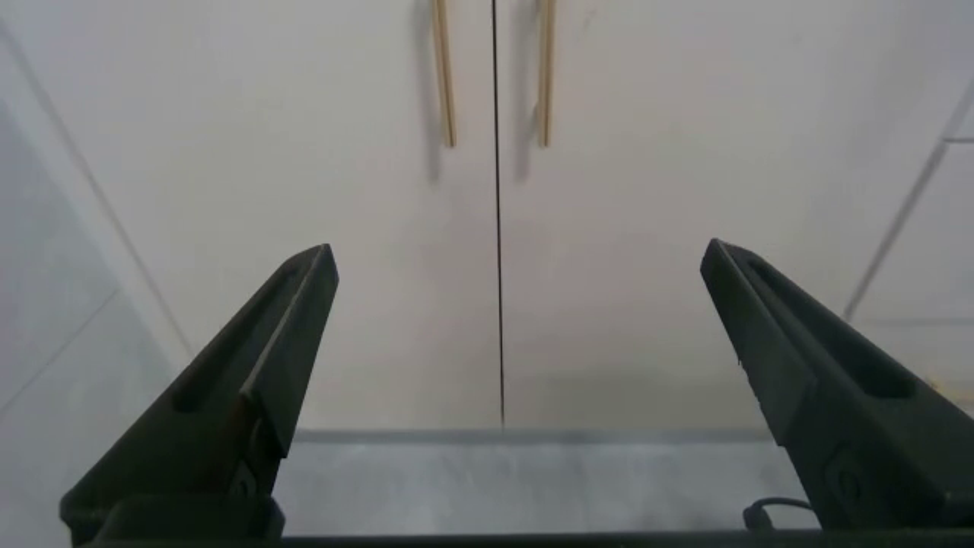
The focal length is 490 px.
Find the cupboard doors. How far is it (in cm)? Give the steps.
Position in the image: (639, 229)
Endpoints: (501, 215), (892, 215)
Apparent size = 892 - 501 = 391 px
True size ≈ 37.5 cm
Depth = focal length * true size / apparent size = 490 * 37.5 / 391 = 47.0 cm
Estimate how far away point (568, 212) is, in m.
0.47
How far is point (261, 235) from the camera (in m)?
0.50
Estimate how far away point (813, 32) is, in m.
0.37
